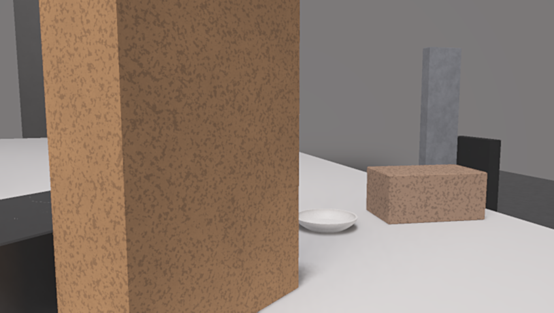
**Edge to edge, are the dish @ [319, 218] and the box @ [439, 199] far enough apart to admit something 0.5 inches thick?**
Yes.

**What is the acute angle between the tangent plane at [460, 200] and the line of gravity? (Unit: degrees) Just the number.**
0

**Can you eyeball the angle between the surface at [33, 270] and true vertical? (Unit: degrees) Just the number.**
0

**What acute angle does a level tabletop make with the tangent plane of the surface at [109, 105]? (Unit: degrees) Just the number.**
90

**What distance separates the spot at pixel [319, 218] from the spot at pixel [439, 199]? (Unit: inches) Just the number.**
3.9

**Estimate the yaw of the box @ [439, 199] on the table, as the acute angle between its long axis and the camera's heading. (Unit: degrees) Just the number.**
80

